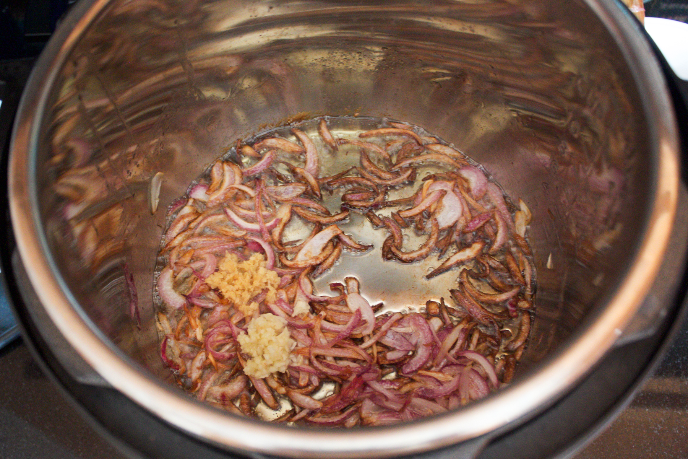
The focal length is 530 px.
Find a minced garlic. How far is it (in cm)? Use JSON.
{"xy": [244, 280], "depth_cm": 28.5}
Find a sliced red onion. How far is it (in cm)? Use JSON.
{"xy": [422, 342], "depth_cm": 28.2}
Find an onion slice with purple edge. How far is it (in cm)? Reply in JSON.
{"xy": [459, 258], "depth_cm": 30.8}
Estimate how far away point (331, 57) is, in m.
0.335
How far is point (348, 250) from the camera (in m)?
0.316
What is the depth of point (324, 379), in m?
0.275
